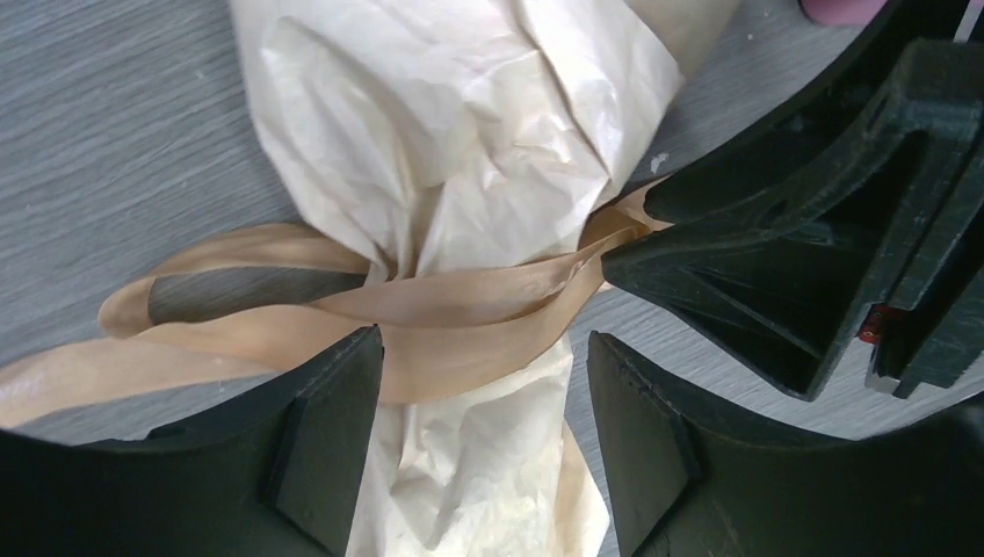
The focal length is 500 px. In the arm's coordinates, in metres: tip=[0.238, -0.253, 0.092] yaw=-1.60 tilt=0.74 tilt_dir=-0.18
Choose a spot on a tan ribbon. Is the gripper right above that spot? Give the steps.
Tan ribbon: at (469, 324)
Where the gripper would land: (476, 331)
Offset right in the picture ≈ -0.002 m
Offset up in the picture ≈ 0.002 m
Picture right, in the arm's axes = (cos(yaw), sin(yaw)) = (cos(-1.60), sin(-1.60)) = (-0.029, -1.000)
Picture up, in the arm's axes = (-sin(yaw), cos(yaw)) = (1.000, -0.029)
Move = offset right * picture right + offset up * picture up = -0.002 * (-0.029, -1.000) + 0.002 * (1.000, -0.029) = (0.002, 0.002) m
Target = tip + move = (0.238, -0.253) + (0.002, 0.002) = (0.240, -0.251) m
Length of the move = sqrt(0.002^2 + 0.002^2) = 0.003 m
Lined up (within 0.02 m)? 0.003 < 0.02, so yes
